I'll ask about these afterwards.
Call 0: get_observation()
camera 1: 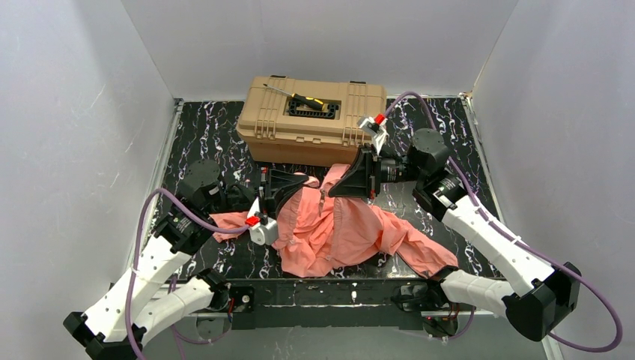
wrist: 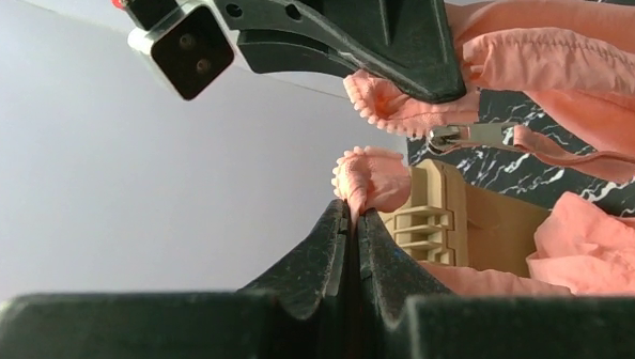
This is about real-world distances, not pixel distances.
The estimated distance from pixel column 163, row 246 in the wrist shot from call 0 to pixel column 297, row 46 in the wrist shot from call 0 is 61.4 cm.
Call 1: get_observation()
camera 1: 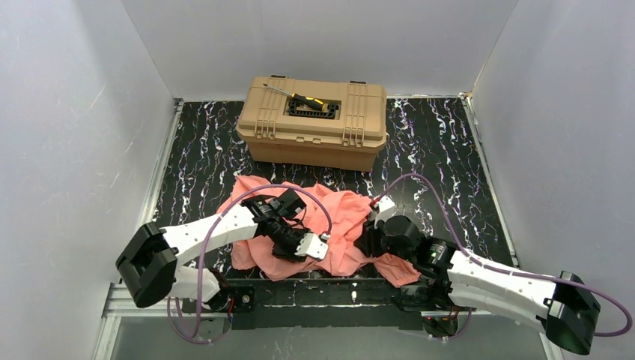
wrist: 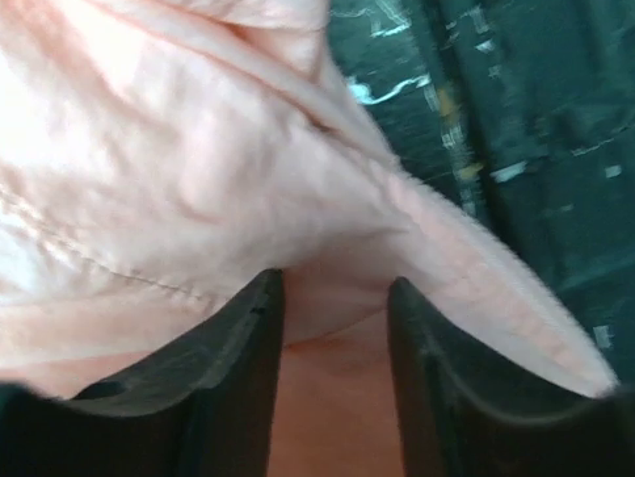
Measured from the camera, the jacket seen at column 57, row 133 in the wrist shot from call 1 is 13.5 cm away.
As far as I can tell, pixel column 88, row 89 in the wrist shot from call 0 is 83.4 cm from the camera.
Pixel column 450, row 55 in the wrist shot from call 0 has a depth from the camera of 16.3 cm.
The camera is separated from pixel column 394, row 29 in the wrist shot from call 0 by 18.0 cm.
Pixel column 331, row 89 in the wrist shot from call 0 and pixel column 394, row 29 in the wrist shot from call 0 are 84.5 cm apart.
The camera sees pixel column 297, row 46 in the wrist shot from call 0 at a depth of 21.5 cm.
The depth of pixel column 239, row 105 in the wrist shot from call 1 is 13.6 cm.
